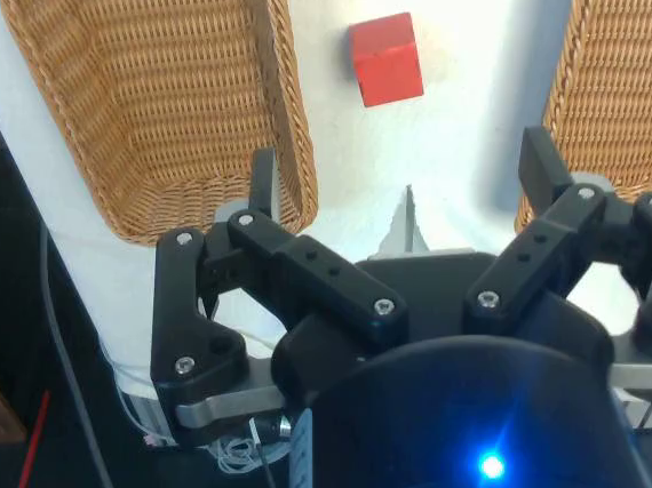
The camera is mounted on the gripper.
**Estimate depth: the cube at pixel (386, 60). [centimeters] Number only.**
52.2

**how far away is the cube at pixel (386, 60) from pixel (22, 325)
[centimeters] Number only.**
97.3

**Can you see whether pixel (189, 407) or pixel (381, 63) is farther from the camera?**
pixel (381, 63)

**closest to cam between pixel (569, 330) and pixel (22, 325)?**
pixel (569, 330)

